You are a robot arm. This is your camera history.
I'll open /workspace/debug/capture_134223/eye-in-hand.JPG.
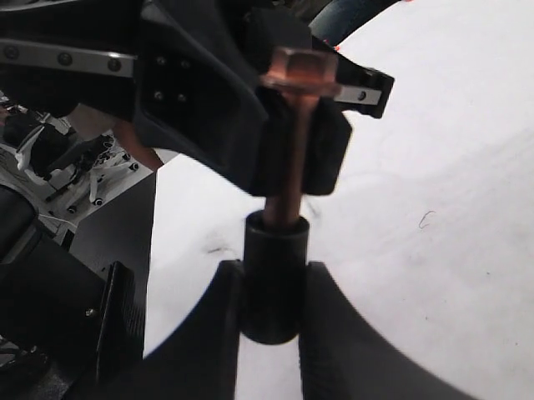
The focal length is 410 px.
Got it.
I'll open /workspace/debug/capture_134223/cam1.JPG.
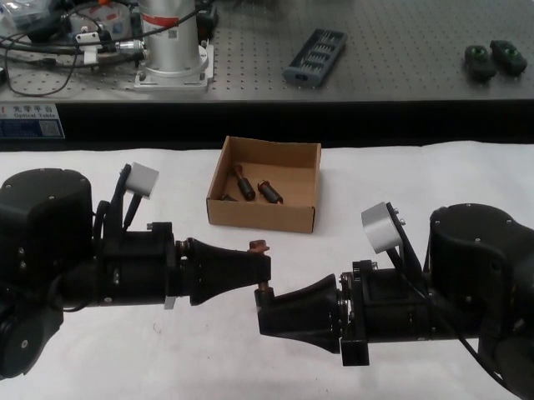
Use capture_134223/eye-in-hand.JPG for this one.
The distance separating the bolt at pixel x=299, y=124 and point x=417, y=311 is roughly 20 cm.
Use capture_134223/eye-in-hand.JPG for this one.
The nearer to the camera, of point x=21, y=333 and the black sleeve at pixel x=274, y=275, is the black sleeve at pixel x=274, y=275.
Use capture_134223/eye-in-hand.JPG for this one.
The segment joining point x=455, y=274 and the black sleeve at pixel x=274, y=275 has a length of 19 cm.
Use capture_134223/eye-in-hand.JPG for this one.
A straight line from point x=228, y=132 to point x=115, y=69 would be 4 cm long.
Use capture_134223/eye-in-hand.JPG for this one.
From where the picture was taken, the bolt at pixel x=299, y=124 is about 10 cm away.
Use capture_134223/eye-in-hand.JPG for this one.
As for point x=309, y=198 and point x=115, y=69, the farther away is point x=309, y=198.
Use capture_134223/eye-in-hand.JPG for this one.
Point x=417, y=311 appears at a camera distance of 25 cm.
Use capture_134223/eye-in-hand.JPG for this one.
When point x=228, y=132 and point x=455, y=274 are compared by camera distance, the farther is point x=455, y=274.
